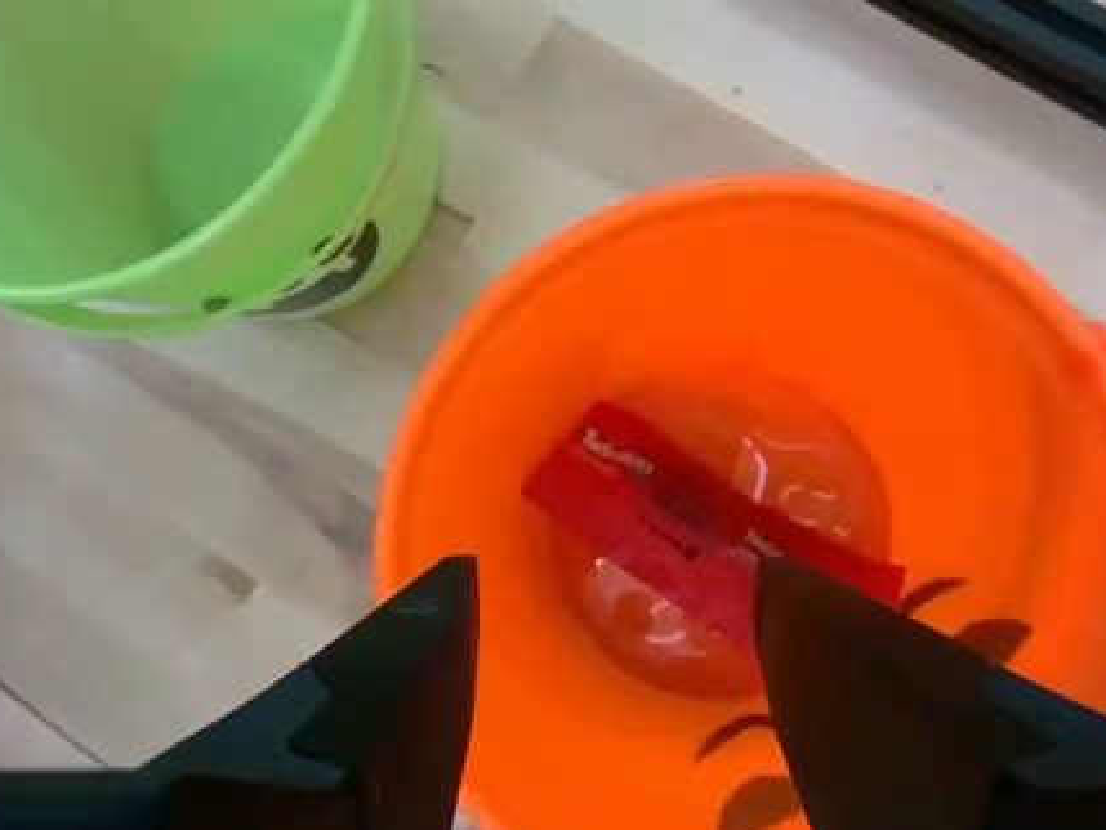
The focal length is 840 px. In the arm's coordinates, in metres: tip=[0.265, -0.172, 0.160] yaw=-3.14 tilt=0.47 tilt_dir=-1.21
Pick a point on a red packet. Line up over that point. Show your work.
Red packet: at (697, 527)
Spot straight below the gripper: (677, 564)
Gap right in the image ≈ 0.006 m
Gap up in the image ≈ 0.011 m
Image right, in the arm's axes = (cos(yaw), sin(yaw)) = (cos(-3.14), sin(-3.14)) = (-1.000, -0.002)
Image up, in the arm's axes = (-sin(yaw), cos(yaw)) = (0.002, -1.000)
Move = gap right × image right + gap up × image up = 0.006 × (-1.000, -0.002) + 0.011 × (0.002, -1.000) = (-0.006, -0.011) m
Target = tip + move = (0.265, -0.172) + (-0.006, -0.011) = (0.259, -0.183) m
Length of the move = √((-0.006)² + (-0.011)²) = 0.013 m
Lined up before moving (within 0.02 m)? 0.013 < 0.02, so yes
